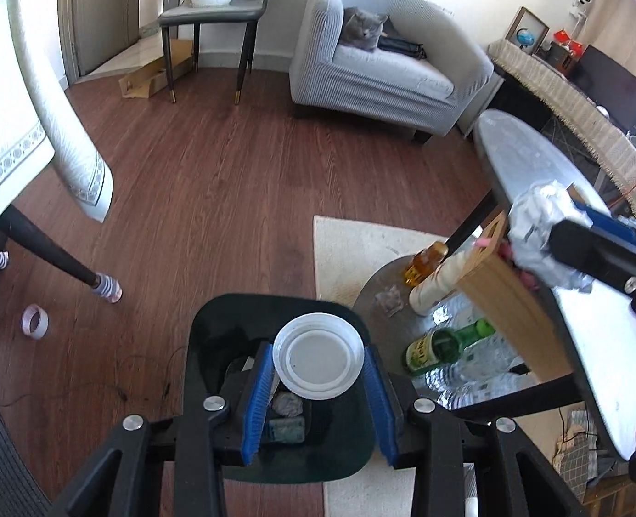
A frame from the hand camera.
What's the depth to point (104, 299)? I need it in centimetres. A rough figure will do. Roughly 53 centimetres.
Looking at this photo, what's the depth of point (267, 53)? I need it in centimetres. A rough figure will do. I'd estimate 122 centimetres.
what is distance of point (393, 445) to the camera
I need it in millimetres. It's about 63 millimetres away.
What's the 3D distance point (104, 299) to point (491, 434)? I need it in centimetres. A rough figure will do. Roughly 74 centimetres in a straight line.
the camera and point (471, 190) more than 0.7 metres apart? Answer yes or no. yes
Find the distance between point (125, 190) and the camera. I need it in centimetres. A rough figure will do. It's roughly 71 centimetres from the lens.
